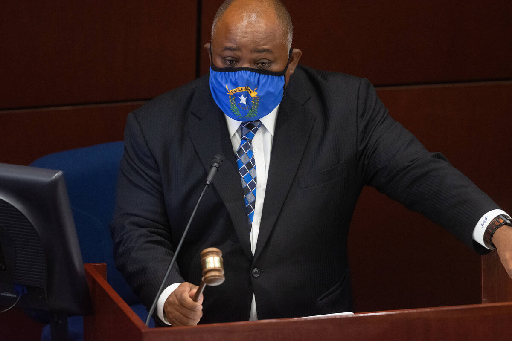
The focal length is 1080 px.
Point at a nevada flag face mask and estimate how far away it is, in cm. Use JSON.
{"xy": [246, 91], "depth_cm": 221.8}
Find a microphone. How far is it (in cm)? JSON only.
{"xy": [207, 183], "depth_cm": 195.0}
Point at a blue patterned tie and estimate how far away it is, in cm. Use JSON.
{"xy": [248, 166], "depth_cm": 230.2}
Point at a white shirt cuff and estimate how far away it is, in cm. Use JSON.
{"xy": [163, 300], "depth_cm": 206.7}
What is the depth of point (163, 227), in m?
2.30
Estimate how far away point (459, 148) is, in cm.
304.2
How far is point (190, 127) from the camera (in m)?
2.35
